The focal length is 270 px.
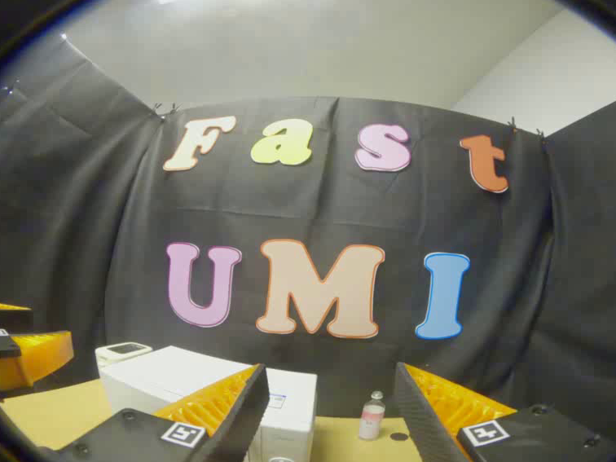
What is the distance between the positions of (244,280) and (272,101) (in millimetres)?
804

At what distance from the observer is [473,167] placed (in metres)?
0.76

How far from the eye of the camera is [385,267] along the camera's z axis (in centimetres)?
71.8

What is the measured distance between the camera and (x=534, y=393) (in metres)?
0.44

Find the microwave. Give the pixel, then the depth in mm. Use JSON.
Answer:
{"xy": [292, 415], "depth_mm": 333}

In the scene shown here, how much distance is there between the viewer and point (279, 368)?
2.217 feet

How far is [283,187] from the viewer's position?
2.705 feet

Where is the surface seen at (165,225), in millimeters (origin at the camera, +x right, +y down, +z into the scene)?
(-515, -36, 846)

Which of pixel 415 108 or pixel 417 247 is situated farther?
pixel 415 108

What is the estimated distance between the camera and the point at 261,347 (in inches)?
27.46

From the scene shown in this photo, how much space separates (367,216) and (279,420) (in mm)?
641

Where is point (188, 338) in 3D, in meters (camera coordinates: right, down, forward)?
(-0.404, 0.384, 0.727)

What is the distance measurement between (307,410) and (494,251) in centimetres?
75.2

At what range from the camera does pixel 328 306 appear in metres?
0.71

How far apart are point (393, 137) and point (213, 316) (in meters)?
0.90

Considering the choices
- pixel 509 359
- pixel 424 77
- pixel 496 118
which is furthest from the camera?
pixel 424 77

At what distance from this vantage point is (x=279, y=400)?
1.268ft

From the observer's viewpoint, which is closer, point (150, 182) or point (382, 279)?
point (382, 279)
